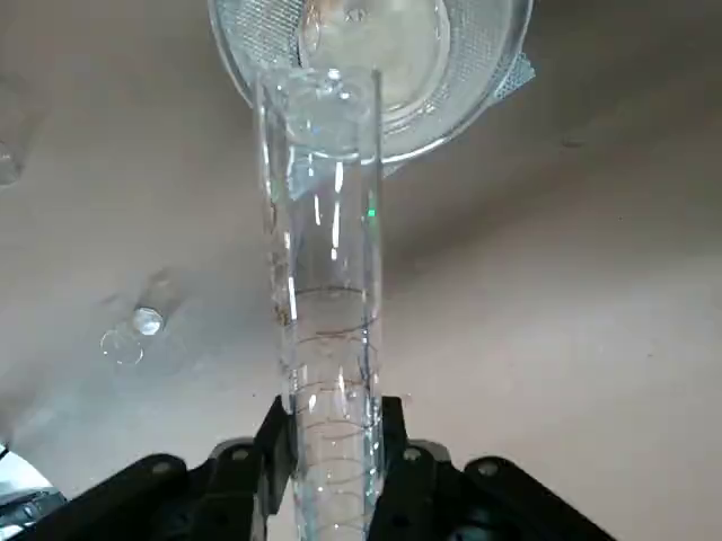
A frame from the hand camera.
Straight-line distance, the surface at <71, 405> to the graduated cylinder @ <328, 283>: 50 cm.
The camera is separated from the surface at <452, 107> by 24 cm.
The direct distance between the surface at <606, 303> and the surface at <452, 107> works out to 29 cm.
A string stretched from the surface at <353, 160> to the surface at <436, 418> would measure 42 cm.
